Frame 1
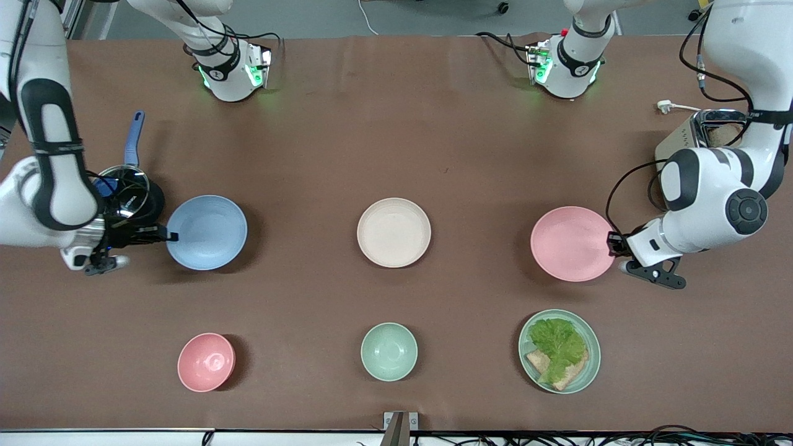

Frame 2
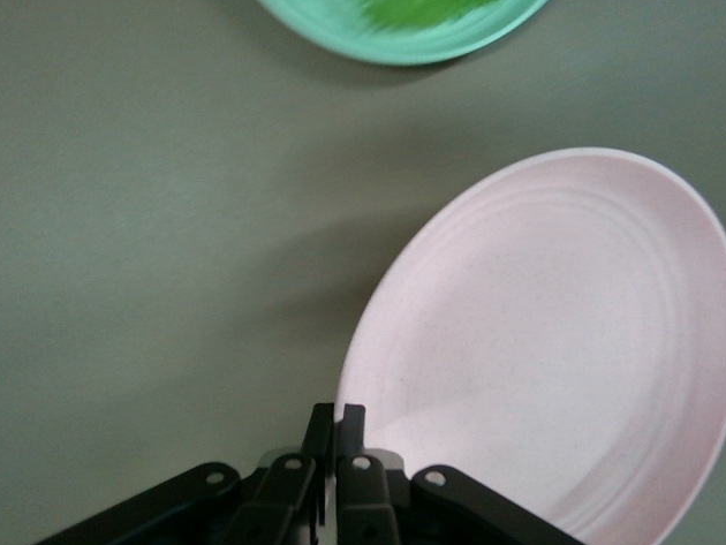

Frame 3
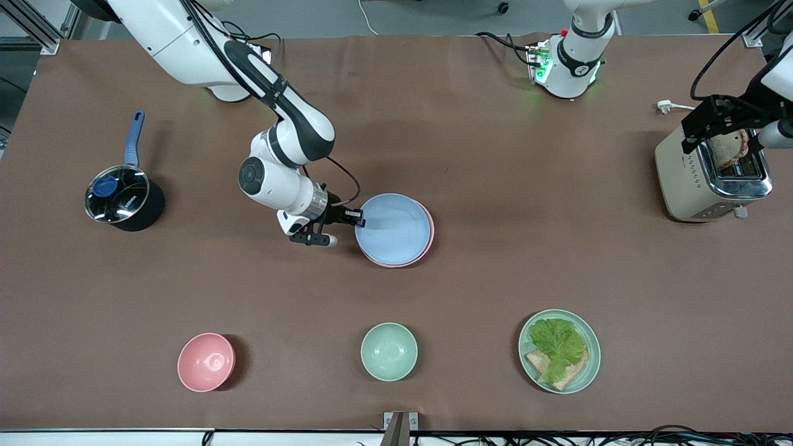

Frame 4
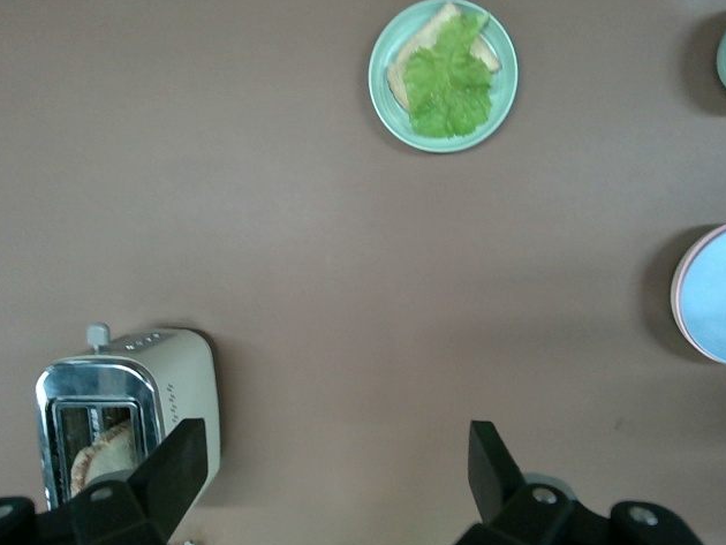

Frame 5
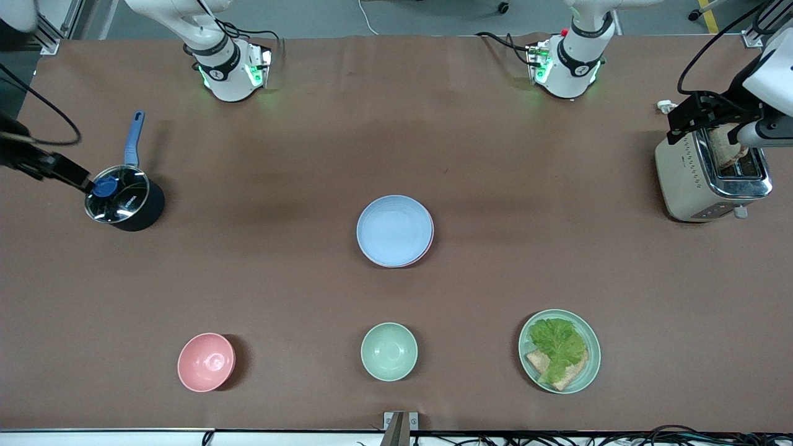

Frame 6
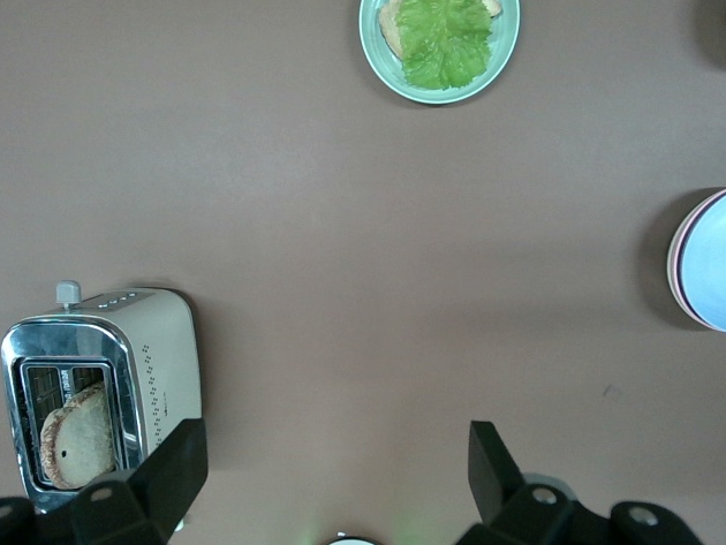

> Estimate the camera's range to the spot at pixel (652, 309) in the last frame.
About 61.7 cm.
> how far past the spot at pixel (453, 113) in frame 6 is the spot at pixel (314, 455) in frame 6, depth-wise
It's 8.9 cm farther away.
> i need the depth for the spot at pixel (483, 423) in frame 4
That's 14.5 cm.
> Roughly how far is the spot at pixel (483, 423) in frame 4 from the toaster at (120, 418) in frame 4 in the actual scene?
~52.7 cm
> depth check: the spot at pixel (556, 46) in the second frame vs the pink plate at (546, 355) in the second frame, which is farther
The more distant is the spot at pixel (556, 46) in the second frame.
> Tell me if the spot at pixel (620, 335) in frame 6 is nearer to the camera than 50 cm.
Nope
